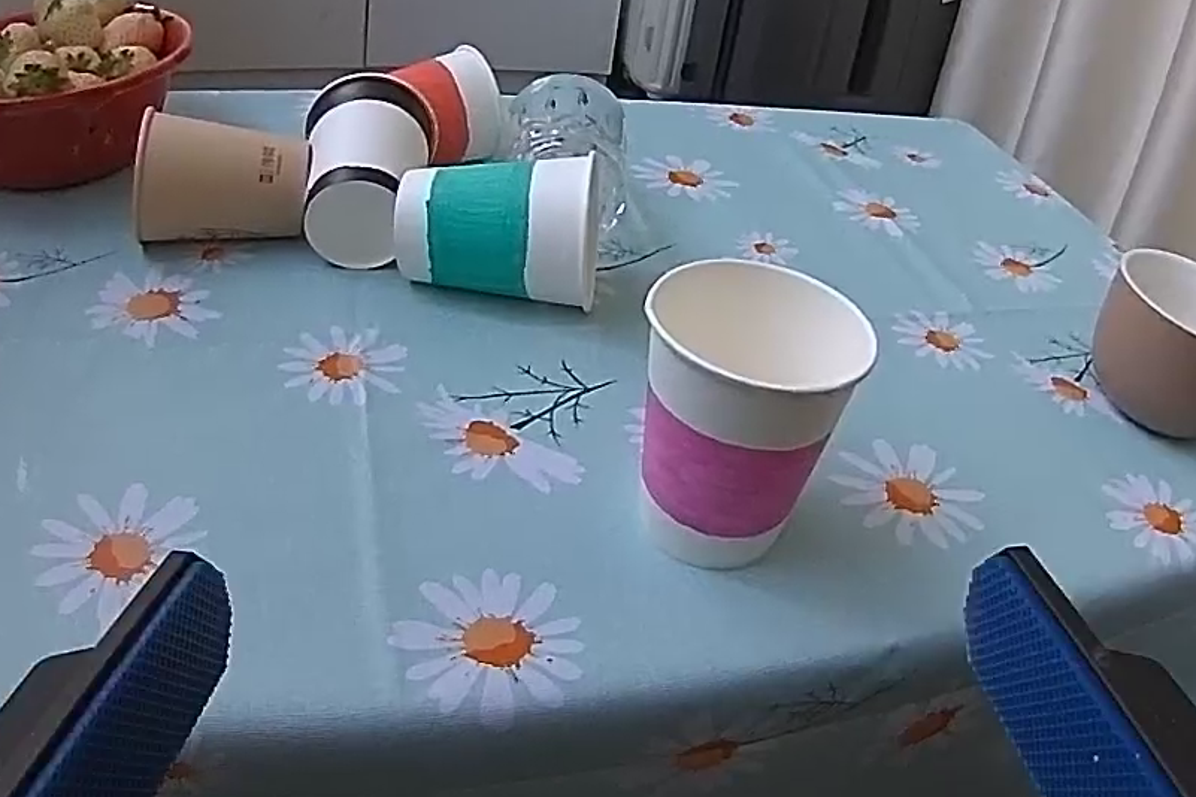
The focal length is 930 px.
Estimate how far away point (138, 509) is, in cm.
29.9
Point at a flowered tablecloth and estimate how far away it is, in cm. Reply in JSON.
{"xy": [332, 472], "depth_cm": 33.4}
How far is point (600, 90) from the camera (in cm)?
52.2
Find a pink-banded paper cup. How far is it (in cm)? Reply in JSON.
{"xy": [750, 412], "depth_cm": 27.4}
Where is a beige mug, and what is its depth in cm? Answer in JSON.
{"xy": [1190, 345], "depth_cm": 38.4}
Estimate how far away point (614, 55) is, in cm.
186.4
